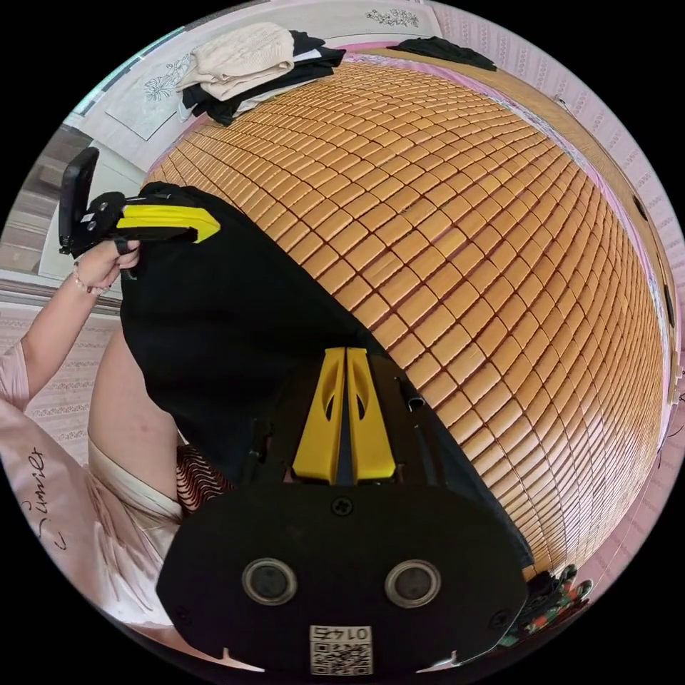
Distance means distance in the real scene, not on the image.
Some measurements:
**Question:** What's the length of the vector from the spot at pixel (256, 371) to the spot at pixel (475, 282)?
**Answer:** ~182 mm

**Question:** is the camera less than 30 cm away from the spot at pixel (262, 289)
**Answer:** Yep

